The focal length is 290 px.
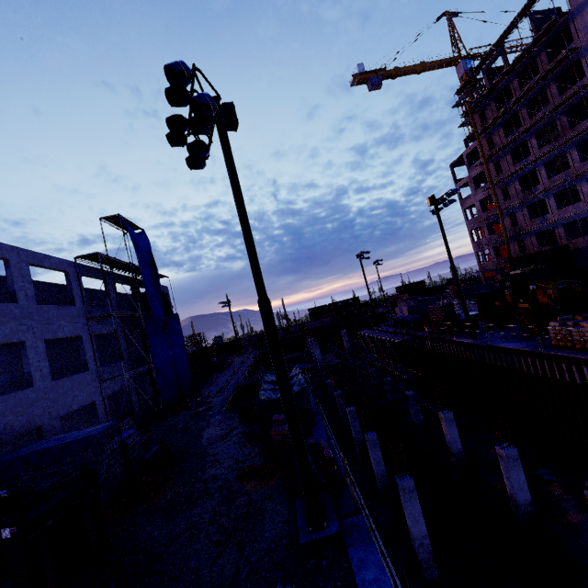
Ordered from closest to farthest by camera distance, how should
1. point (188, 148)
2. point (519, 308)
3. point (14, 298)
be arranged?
point (188, 148) → point (14, 298) → point (519, 308)

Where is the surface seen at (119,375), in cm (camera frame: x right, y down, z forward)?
(-1125, 525, 1900)

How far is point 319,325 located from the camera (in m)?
70.4

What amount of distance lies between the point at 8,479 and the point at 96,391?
7706mm

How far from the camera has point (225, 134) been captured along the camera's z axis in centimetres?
798

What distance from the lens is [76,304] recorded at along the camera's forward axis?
18.0 metres

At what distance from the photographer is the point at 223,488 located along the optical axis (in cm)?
1023

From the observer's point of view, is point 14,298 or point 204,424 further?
point 204,424

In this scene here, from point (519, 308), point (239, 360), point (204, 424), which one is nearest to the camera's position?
point (204, 424)

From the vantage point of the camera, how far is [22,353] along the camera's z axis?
1381 cm

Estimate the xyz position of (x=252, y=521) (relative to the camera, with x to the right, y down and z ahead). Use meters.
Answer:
(-1.15, 6.28, 8.12)

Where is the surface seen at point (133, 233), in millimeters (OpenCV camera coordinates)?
(-13045, -4897, 23922)

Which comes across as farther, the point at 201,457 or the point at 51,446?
the point at 201,457

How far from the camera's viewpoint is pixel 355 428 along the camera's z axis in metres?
22.9

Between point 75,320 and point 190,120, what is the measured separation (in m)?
15.9

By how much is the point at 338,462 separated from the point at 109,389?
54.0 feet

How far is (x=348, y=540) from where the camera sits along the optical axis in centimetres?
659

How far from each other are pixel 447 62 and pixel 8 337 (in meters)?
81.7

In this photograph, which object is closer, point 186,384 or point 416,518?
point 416,518

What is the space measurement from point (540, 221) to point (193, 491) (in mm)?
49305

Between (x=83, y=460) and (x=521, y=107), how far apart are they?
55.0m

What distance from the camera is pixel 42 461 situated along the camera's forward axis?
10.5m

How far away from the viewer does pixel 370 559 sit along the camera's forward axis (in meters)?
5.99
